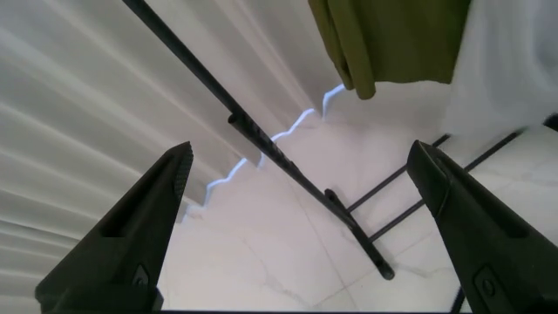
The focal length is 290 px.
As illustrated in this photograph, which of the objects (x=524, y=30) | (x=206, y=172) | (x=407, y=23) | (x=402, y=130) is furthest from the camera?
(x=206, y=172)

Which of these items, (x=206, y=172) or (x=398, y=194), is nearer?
(x=398, y=194)

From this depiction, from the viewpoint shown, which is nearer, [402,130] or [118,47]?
[118,47]

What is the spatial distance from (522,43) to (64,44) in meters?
1.22

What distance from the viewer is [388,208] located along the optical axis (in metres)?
1.06

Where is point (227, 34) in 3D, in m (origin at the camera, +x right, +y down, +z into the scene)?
(-0.188, -0.477, 1.077)

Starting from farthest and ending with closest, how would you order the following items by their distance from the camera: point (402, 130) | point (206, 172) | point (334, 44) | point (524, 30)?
point (206, 172)
point (402, 130)
point (334, 44)
point (524, 30)

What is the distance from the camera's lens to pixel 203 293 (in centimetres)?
128.4

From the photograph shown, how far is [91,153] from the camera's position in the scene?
1.15 m

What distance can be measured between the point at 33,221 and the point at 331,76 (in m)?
1.51

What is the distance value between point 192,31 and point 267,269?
982 millimetres

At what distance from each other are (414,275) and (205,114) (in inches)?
39.81

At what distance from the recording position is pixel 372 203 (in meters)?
1.10

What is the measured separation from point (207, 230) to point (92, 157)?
63.3cm

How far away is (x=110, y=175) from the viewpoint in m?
1.25

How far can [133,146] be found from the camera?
4.054 feet

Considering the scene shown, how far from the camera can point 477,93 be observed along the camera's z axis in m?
0.64

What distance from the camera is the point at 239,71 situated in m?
1.20

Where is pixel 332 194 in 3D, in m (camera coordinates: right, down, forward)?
(0.232, 0.151, 1.181)

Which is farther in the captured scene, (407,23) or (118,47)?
(118,47)

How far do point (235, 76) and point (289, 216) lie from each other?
0.66 meters

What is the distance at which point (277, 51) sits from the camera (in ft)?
3.82

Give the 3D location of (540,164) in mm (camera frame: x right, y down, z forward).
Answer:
(841, 17, 890)
